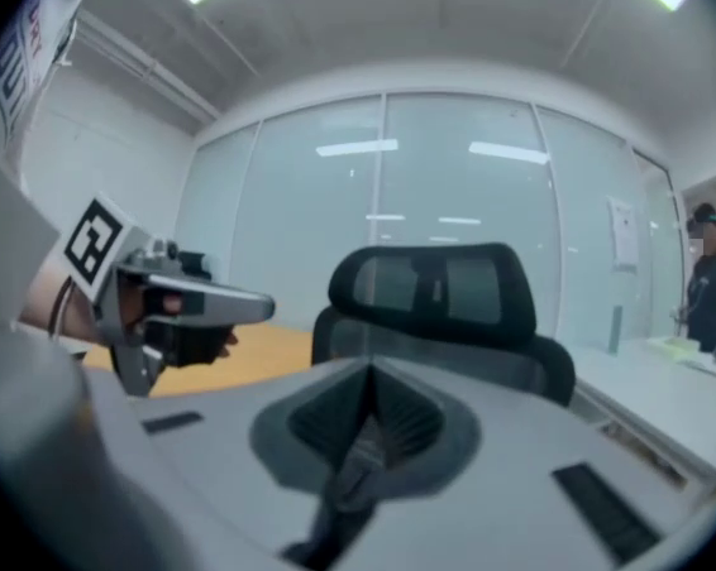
Give me the range from the camera to point (194, 306). Reply in plain English.

0.11 metres, roughly.

Tell me how far it is between point (225, 182) and point (211, 277). Reply in plain English.

Best guess: 0.80 metres.

Say the depth of point (225, 182). Reply in plain English.

Maybe 1.30 metres.

What's the range from the camera to point (229, 133)? Reply in plain English.

Maybe 1.32 metres.

Is point (252, 125) nearer to the point the photo was taken from than point (313, 220)? Reply YES or NO.

NO

